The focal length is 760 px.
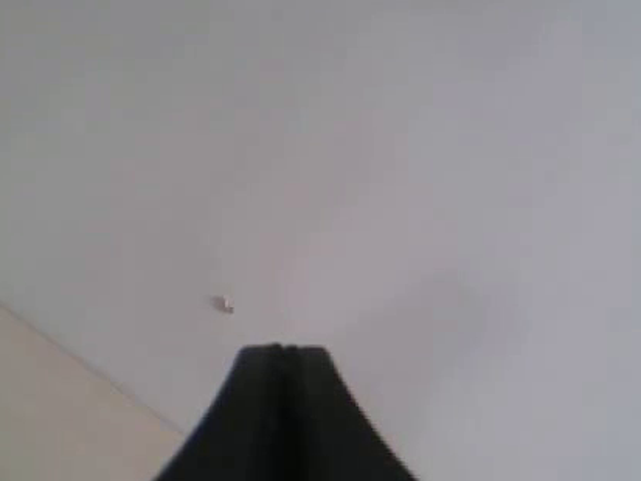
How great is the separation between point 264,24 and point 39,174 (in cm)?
22.1

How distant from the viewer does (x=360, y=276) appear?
0.678 meters

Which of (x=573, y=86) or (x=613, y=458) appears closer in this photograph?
(x=573, y=86)

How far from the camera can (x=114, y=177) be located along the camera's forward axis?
2.039ft

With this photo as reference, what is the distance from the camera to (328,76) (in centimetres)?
60.8

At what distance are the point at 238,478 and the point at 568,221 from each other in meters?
0.640

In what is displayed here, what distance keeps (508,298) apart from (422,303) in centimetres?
7.7

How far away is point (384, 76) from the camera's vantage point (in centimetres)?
61.2

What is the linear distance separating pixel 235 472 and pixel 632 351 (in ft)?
2.367

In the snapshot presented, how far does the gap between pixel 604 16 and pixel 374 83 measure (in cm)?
18.6

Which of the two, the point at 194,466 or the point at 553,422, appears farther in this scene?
the point at 553,422

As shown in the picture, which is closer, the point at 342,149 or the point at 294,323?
the point at 342,149

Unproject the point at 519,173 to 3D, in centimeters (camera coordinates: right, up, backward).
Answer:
(16.8, 5.8, -65.6)

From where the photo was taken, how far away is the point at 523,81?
0.625 metres

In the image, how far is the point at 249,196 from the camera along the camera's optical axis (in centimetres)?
63.9

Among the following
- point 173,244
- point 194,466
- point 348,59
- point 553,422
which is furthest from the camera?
point 553,422

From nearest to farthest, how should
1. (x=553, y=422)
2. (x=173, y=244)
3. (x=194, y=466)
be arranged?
1. (x=194, y=466)
2. (x=173, y=244)
3. (x=553, y=422)

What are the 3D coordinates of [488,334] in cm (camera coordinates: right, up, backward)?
(15.2, -8.5, -71.3)

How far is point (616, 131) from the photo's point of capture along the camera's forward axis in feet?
2.131

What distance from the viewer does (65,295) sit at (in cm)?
65.7

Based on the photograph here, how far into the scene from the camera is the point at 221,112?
2.002 ft

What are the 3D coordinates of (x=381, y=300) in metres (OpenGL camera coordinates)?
(0.054, -0.053, -0.689)

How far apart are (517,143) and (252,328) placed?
0.279 m
